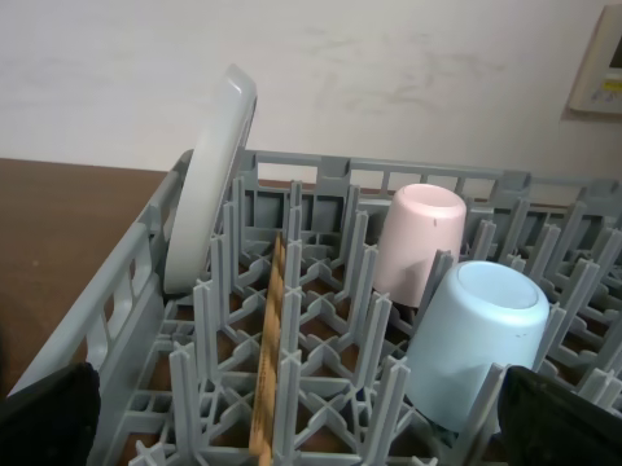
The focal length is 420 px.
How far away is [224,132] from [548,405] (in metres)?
0.218

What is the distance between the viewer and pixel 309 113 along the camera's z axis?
0.583 meters

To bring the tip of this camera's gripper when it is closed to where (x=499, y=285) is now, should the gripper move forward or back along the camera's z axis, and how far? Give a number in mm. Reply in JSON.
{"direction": "forward", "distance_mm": 147}

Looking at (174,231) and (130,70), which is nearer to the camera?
(174,231)

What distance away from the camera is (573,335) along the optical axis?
1.207ft

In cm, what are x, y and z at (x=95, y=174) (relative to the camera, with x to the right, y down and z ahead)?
(-31.1, -8.5, 59.2)

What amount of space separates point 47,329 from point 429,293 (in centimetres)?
29.7

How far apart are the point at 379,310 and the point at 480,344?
0.193 ft

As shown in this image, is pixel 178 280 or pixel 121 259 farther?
pixel 178 280

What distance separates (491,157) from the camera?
618 mm

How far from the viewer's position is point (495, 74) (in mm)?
560

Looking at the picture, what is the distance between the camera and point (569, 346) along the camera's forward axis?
1.173 ft

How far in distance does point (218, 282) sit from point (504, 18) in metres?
0.485

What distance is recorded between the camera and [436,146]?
0.608 m

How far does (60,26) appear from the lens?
20.78 inches

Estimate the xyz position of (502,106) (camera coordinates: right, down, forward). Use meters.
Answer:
(0.262, -0.173, 0.582)

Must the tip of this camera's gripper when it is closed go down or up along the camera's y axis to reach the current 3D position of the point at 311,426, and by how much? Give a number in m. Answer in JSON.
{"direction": "down", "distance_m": 0.084}

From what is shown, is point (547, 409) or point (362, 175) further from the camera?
point (362, 175)

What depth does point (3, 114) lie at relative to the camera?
582 millimetres

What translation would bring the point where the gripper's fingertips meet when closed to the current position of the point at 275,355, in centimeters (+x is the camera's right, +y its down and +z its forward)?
(-2.2, 5.1, 19.7)

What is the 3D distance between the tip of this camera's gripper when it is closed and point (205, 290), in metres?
0.164

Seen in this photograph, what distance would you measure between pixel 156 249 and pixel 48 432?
9.56 inches

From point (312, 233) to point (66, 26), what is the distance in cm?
42.3

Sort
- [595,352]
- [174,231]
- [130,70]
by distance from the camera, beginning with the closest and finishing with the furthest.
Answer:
[174,231] < [595,352] < [130,70]

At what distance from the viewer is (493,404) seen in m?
0.216

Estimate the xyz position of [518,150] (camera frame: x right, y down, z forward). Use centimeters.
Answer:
(30.0, -11.9, 61.4)

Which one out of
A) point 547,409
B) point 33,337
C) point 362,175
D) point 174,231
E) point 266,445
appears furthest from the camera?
point 362,175
